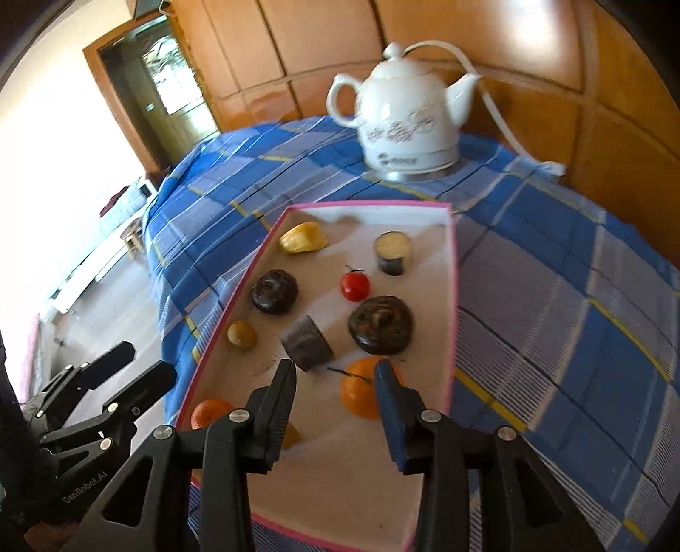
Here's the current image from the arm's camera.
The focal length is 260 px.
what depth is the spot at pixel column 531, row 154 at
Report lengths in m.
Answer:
0.298
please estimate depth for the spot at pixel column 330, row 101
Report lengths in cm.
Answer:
33.0
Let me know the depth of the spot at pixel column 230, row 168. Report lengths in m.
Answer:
0.559
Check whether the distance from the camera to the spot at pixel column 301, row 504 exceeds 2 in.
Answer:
Yes
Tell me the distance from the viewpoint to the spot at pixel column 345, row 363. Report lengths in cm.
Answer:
19.7
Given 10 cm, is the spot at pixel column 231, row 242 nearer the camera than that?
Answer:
No
